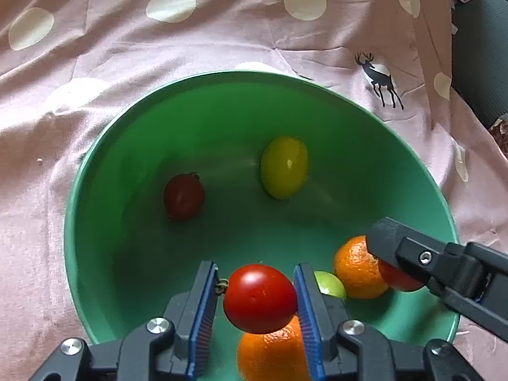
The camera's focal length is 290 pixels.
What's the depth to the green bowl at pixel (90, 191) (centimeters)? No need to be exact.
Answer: 11 cm
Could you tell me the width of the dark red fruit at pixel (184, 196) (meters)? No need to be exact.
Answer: 0.03 m
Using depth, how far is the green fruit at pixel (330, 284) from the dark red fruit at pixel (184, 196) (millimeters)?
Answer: 103 mm
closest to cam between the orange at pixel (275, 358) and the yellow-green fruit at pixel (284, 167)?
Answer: the orange
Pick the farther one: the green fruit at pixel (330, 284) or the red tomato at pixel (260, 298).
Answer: the green fruit
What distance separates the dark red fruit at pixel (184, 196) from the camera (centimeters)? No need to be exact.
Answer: 18 cm
